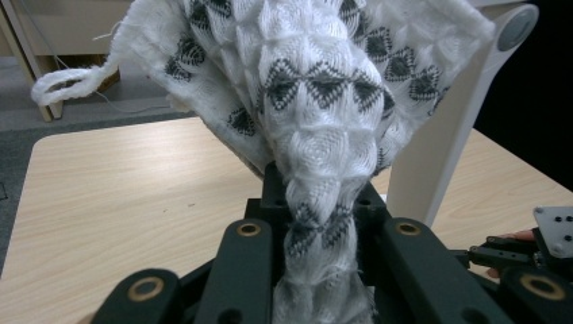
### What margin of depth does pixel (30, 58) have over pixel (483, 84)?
Looks like 1214mm.

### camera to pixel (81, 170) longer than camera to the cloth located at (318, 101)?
yes

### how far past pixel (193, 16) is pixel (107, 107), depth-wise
By about 1580mm.

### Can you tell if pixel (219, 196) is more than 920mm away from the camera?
no

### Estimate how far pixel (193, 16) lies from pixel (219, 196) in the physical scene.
337mm

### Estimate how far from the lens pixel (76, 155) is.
I'd say 420mm.

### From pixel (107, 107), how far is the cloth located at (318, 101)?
My estimate is 1915mm.

